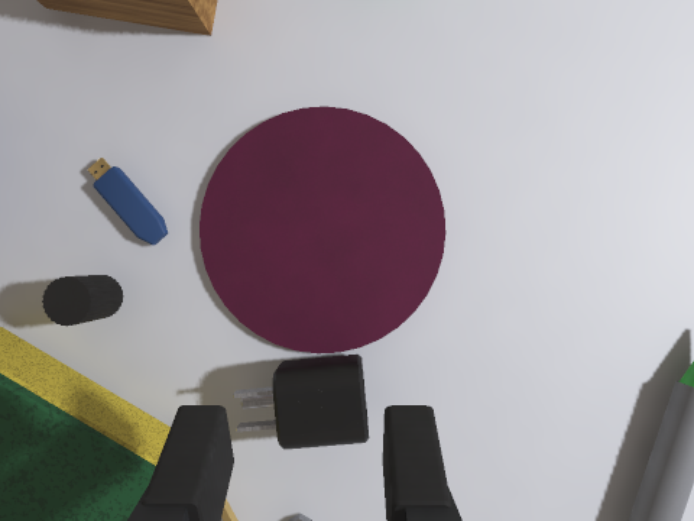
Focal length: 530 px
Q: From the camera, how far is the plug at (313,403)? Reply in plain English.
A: The camera sees the plug at (313,403) at a depth of 0.188m.
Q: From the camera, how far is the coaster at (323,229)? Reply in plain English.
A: The camera sees the coaster at (323,229) at a depth of 0.214m.
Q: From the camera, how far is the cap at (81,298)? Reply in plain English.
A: The camera sees the cap at (81,298) at a depth of 0.193m.
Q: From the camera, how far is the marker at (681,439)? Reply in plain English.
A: The camera sees the marker at (681,439) at a depth of 0.201m.
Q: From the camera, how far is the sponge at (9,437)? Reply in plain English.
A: The camera sees the sponge at (9,437) at a depth of 0.181m.
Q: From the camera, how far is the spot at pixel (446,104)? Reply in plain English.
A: The camera sees the spot at pixel (446,104) at a depth of 0.218m.
